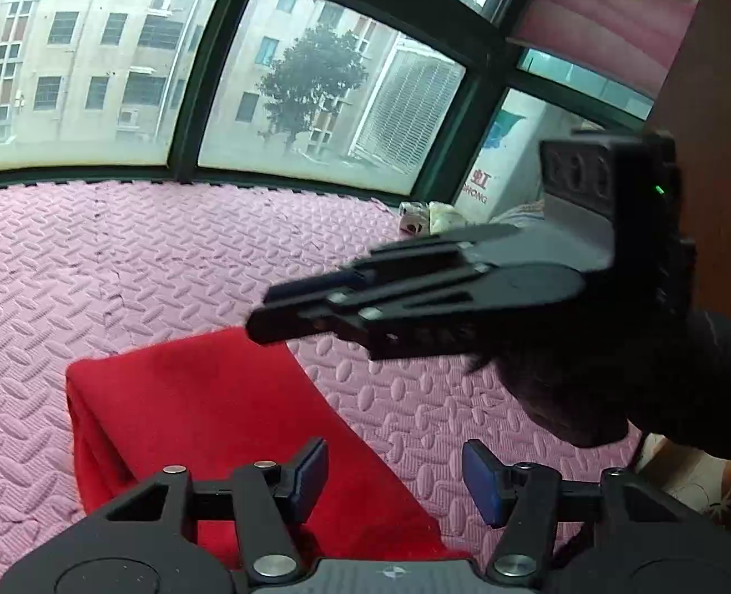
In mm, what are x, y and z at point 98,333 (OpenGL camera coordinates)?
(-225, -23, -294)

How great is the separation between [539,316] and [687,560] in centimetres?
9.6

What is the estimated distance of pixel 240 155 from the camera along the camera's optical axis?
2.438ft

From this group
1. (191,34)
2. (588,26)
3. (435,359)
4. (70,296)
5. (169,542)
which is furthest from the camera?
(588,26)

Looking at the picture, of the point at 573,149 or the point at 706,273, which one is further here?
the point at 706,273

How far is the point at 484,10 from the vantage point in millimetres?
787

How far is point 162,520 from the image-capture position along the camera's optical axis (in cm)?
6.7

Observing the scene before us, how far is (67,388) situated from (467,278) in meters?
0.227

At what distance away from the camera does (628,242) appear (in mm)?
136

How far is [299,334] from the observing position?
0.169m

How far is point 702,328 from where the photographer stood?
195mm

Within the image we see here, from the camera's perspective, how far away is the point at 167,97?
1.955 ft

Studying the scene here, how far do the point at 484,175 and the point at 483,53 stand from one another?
0.439m

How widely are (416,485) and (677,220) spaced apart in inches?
9.40

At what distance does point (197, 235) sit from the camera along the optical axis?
0.499 metres

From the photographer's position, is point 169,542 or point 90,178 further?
point 90,178

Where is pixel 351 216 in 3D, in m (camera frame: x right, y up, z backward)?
(-0.027, 0.151, -0.766)

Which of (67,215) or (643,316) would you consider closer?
(643,316)

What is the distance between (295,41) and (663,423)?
2.567 feet

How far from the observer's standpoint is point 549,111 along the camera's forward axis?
105.0 cm

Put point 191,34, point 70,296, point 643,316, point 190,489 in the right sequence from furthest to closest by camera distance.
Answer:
point 191,34 > point 70,296 > point 643,316 > point 190,489

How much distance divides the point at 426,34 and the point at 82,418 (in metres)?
0.871

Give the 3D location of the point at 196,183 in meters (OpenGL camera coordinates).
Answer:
(-0.301, 0.207, -0.674)
